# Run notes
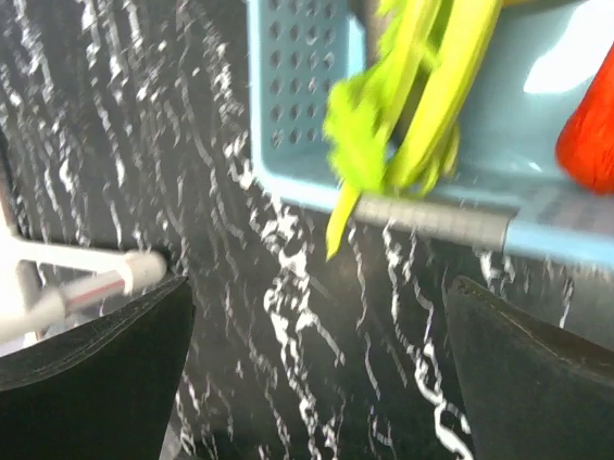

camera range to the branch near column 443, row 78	19.4 cm
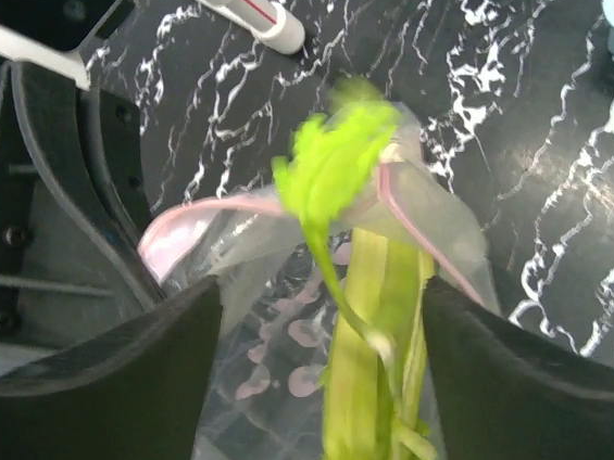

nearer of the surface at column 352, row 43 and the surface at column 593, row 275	the surface at column 593, row 275
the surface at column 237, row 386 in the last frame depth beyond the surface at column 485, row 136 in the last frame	10.2 cm
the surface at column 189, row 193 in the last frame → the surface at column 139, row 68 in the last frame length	17.0 cm
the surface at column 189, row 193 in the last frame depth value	51.0 cm
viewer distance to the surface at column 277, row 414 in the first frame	45.3 cm
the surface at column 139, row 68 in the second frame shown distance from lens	55.1 cm
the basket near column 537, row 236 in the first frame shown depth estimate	18.5 cm
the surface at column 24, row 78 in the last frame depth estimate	16.1 cm
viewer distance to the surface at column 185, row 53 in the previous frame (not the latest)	40.8 cm
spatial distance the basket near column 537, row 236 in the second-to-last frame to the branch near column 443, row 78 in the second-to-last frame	7.6 cm
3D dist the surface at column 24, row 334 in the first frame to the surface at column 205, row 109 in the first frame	23.9 cm
